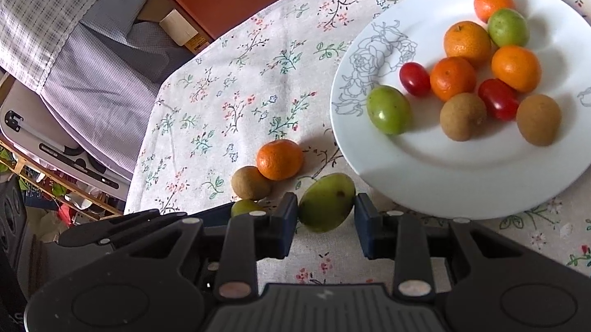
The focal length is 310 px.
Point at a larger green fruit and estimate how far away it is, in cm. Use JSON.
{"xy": [327, 202], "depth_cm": 13.8}
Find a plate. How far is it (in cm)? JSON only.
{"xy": [452, 193], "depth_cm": 15.2}
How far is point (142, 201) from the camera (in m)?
0.320
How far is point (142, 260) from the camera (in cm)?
6.0
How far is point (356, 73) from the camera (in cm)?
23.5
